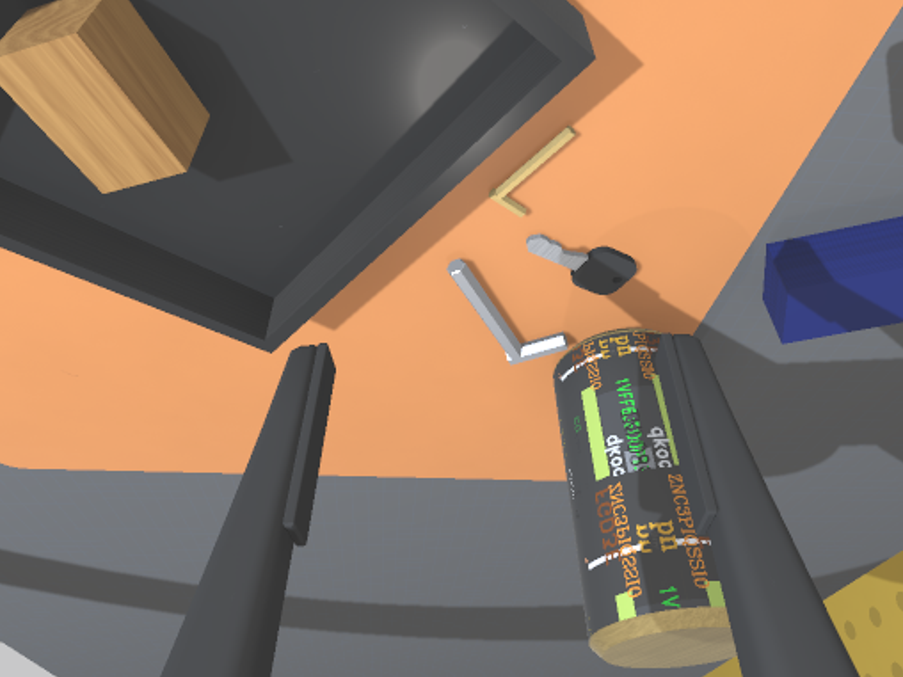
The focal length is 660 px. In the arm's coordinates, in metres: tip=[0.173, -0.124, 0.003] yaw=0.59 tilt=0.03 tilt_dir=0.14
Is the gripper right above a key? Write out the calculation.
Key: at (587, 267)
Where the gripper would land: (482, 161)
Gap right in the picture ≈ 0.040 m
Gap up in the picture ≈ -0.072 m
Picture right, in the arm's axes = (cos(yaw), sin(yaw)) = (cos(0.59), sin(0.59)) = (0.831, 0.556)
Picture up, in the arm's axes = (-sin(yaw), cos(yaw)) = (-0.556, 0.831)
Move = gap right · picture right + gap up · picture up = 0.040 · (0.831, 0.556) + (-0.072) · (-0.556, 0.831) = (0.073, -0.038) m
New position = tip + move = (0.173, -0.124) + (0.073, -0.038) = (0.246, -0.162) m
Distance to move = √(0.073² + (-0.038)²) = 0.082 m
Lined up (within 0.02 m)? 0.082 ≥ 0.02, so no
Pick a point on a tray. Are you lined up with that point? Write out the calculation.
Tray: at (258, 29)
Where the gripper would land: (482, 161)
Gap right in the picture ≈ -0.061 m
Gap up in the picture ≈ 0.033 m
Picture right, in the arm's axes = (cos(yaw), sin(yaw)) = (cos(0.59), sin(0.59)) = (0.831, 0.556)
Picture up, in the arm's axes = (-sin(yaw), cos(yaw)) = (-0.556, 0.831)
Move = gap right · picture right + gap up · picture up = -0.061 · (0.831, 0.556) + 0.033 · (-0.556, 0.831) = (-0.069, -0.006) m
New position = tip + move = (0.173, -0.124) + (-0.069, -0.006) = (0.104, -0.130) m
Distance to move = √((-0.069)² + (-0.006)²) = 0.069 m
Lined up (within 0.02 m)? 0.069 ≥ 0.02, so no
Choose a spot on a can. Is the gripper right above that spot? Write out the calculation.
Can: at (635, 510)
Where the gripper would land: (482, 161)
Gap right in the picture ≈ 0.049 m
Gap up in the picture ≈ -0.118 m
Picture right, in the arm's axes = (cos(yaw), sin(yaw)) = (cos(0.59), sin(0.59)) = (0.831, 0.556)
Picture up, in the arm's axes = (-sin(yaw), cos(yaw)) = (-0.556, 0.831)
Move = gap right · picture right + gap up · picture up = 0.049 · (0.831, 0.556) + (-0.118) · (-0.556, 0.831) = (0.106, -0.071) m
New position = tip + move = (0.173, -0.124) + (0.106, -0.071) = (0.279, -0.195) m
Distance to move = √(0.106² + (-0.071)²) = 0.128 m
Lined up (within 0.02 m)? 0.128 ≥ 0.02, so no
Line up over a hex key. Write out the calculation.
Hex key: at (528, 169)
Where the gripper would land: (482, 161)
Gap right in the picture ≈ 0.016 m
Gap up in the picture ≈ -0.021 m
Picture right, in the arm's axes = (cos(yaw), sin(yaw)) = (cos(0.59), sin(0.59)) = (0.831, 0.556)
Picture up, in the arm's axes = (-sin(yaw), cos(yaw)) = (-0.556, 0.831)
Move = gap right · picture right + gap up · picture up = 0.016 · (0.831, 0.556) + (-0.021) · (-0.556, 0.831) = (0.025, -0.009) m
New position = tip + move = (0.173, -0.124) + (0.025, -0.009) = (0.198, -0.133) m
Distance to move = √(0.025² + (-0.009)²) = 0.027 m
Already lined up (within 0.02 m)? 0.027 ≥ 0.02, so no
